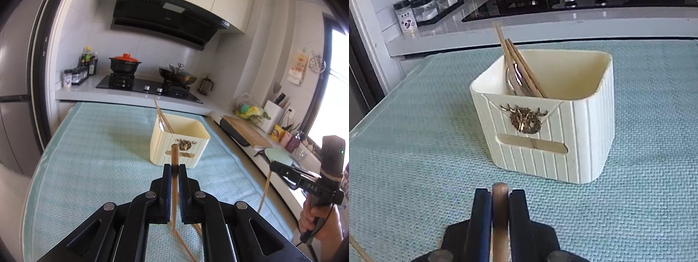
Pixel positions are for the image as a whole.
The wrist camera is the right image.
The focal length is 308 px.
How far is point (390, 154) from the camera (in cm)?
51.3
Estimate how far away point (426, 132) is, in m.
0.549
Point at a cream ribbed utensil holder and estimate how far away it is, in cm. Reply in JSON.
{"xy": [582, 134], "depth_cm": 32.0}
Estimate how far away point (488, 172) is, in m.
0.428
